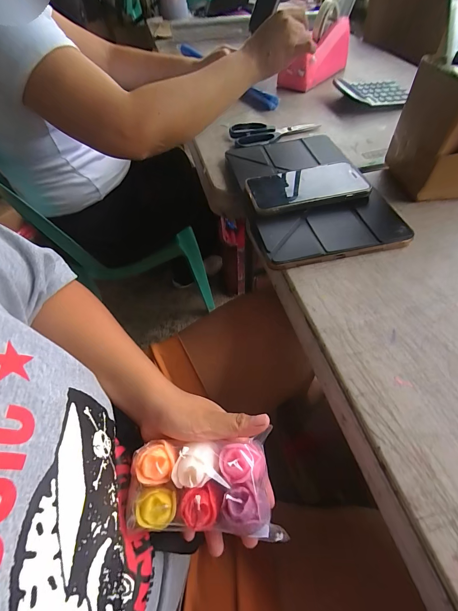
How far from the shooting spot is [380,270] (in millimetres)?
339

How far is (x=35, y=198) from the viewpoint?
0.60m

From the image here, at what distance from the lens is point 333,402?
276 mm

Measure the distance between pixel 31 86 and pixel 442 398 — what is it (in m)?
0.62

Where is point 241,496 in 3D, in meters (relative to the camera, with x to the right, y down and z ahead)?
(0.010, 0.150, 0.230)

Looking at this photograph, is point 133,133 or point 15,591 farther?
point 133,133

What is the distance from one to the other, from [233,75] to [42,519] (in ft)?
1.95

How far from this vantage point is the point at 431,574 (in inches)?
7.65

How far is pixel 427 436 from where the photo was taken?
0.23m

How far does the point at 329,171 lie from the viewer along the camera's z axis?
42.3 cm

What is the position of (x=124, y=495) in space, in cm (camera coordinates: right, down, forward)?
(-8.9, 16.3, 25.0)

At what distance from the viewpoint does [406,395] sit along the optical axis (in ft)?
0.82

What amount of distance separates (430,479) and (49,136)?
0.72 metres

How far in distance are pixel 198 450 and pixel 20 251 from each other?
0.25 metres

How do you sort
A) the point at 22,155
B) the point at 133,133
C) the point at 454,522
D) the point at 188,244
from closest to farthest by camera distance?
the point at 454,522
the point at 133,133
the point at 22,155
the point at 188,244

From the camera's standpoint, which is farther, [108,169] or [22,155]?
[108,169]

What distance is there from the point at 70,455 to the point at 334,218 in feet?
1.22

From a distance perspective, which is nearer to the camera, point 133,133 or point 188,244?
point 133,133

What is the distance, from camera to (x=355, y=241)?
0.35 metres

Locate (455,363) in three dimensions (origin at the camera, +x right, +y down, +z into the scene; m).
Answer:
(0.207, 0.053, 0.267)

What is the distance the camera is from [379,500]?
23.4cm

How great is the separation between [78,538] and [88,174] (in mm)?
642

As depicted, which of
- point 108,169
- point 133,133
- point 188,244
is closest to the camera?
point 133,133
